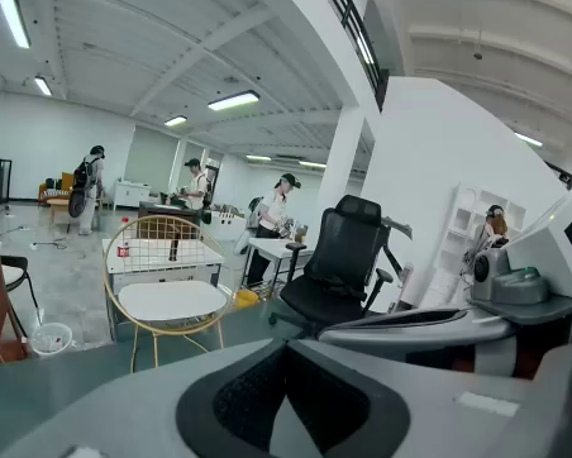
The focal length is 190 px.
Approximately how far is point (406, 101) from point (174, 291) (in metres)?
3.741

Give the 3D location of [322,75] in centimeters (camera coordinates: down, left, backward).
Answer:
(-190.0, -44.3, -201.7)

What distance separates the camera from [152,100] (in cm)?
344.7

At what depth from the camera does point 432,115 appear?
2268mm

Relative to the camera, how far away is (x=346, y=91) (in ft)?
6.088

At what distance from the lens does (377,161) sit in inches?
108.15

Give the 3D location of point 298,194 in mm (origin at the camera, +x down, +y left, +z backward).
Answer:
(-1029, -354, -5587)

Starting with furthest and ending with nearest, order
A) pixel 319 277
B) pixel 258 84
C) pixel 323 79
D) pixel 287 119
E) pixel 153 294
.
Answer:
pixel 287 119 > pixel 258 84 > pixel 323 79 > pixel 319 277 > pixel 153 294

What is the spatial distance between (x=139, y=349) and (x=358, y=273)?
4.804ft

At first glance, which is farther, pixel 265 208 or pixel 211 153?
pixel 211 153

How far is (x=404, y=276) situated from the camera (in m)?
1.825

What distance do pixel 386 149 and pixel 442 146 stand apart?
0.829 m

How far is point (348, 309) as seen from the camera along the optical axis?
104.4cm

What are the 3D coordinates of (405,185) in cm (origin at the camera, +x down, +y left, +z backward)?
(-66.2, -173.5, -251.9)

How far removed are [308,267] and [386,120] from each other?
9.106 feet

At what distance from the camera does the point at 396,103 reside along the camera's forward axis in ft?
8.396

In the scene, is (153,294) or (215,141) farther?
(215,141)

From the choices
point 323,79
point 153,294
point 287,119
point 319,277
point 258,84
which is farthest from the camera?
point 287,119

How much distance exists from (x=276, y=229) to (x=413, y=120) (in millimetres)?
2654

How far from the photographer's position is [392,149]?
2.616 metres

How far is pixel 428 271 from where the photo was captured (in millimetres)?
2286

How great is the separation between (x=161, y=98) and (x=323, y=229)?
180.37 inches

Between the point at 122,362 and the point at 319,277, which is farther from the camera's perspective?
the point at 319,277
